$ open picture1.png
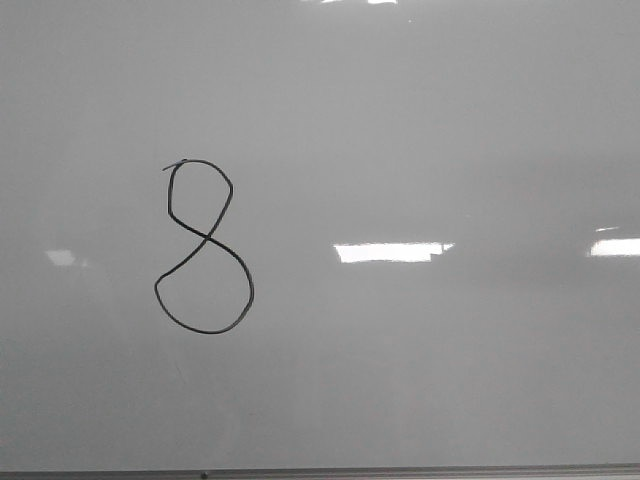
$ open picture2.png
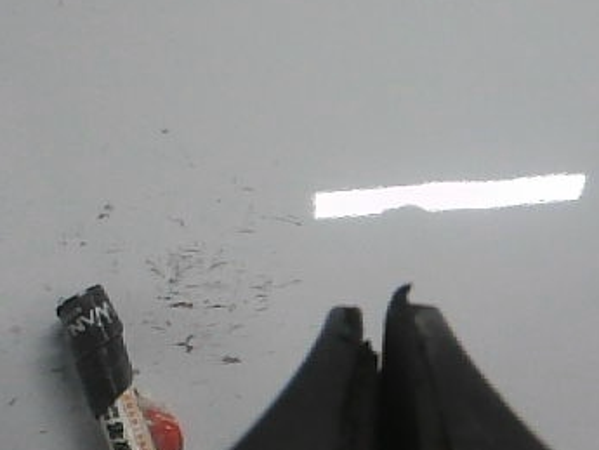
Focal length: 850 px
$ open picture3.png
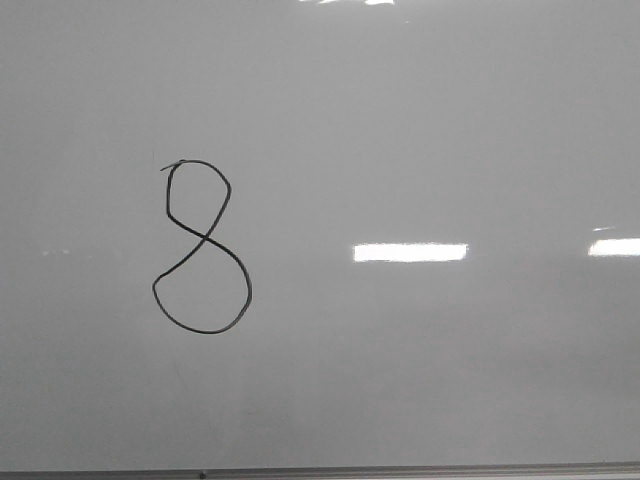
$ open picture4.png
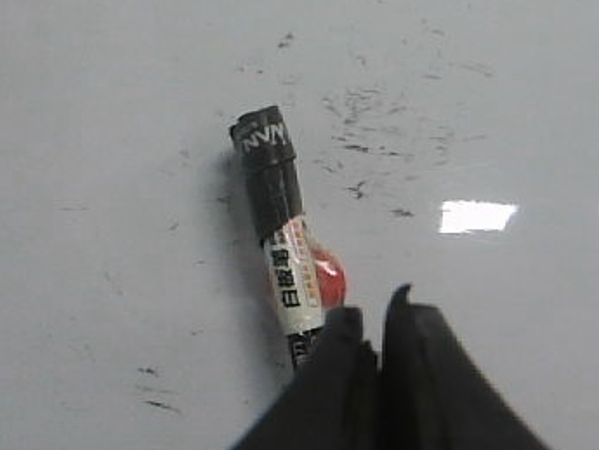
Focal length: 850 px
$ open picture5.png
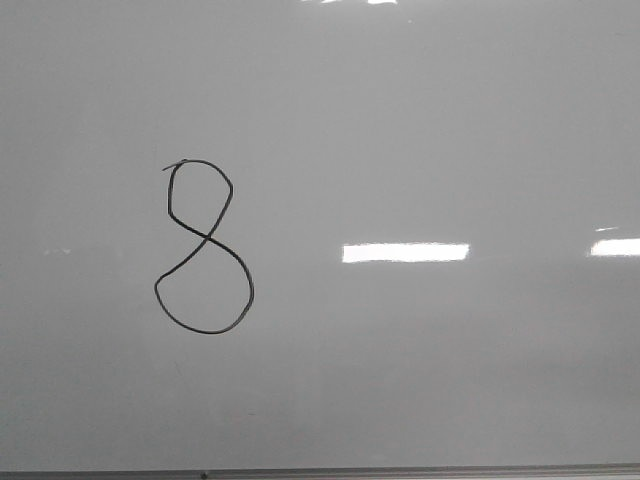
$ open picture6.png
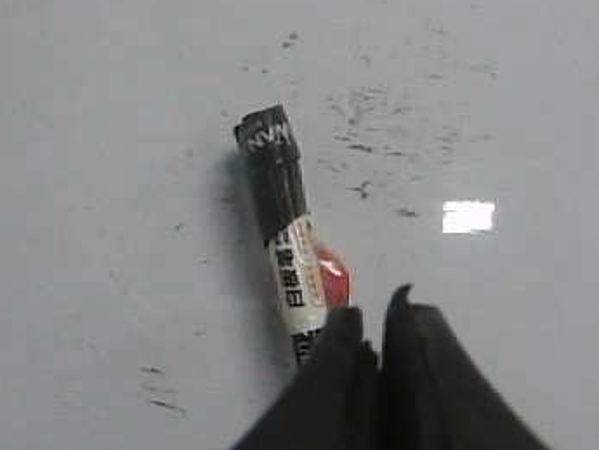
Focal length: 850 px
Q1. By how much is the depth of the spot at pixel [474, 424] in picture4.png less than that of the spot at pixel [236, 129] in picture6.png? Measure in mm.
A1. 224 millimeters

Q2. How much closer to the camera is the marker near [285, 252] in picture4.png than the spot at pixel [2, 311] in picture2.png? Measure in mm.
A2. 66 millimeters

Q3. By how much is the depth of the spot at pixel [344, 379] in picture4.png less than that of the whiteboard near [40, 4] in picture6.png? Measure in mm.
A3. 237 millimeters

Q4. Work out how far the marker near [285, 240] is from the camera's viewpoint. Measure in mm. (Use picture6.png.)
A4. 299 millimeters

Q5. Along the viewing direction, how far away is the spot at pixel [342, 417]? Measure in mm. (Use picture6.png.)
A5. 93 millimeters

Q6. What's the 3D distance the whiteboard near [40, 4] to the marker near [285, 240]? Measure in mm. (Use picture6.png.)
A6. 137 millimeters

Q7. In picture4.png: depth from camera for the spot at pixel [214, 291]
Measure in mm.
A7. 326 millimeters

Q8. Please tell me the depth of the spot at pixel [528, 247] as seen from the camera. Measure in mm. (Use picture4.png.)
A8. 316 millimeters

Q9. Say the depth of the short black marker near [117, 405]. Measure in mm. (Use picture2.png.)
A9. 339 millimeters

